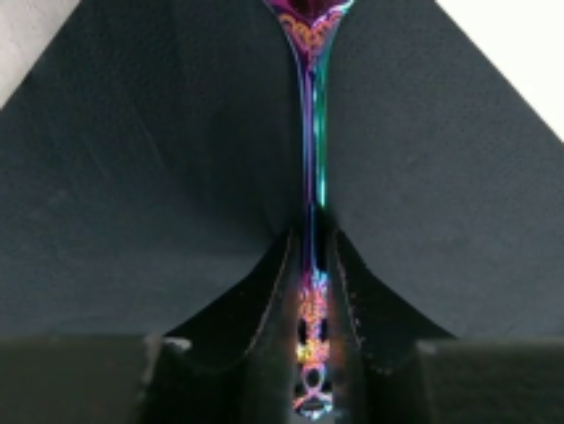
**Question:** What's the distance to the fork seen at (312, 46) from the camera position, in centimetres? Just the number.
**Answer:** 11.3

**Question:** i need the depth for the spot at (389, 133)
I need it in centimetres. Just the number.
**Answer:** 13.2

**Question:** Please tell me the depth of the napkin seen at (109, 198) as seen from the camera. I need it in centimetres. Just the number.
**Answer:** 13.7

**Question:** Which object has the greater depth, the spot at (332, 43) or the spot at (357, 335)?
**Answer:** spot at (332, 43)

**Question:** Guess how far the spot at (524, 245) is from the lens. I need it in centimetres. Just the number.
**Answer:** 16.1

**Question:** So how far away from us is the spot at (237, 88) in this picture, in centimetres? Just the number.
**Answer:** 12.1

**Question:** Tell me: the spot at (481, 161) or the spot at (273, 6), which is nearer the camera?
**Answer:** spot at (273, 6)

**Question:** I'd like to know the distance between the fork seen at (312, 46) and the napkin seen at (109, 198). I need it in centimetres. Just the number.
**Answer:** 6.3

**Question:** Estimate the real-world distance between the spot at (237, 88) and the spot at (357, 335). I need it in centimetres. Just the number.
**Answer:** 6.6

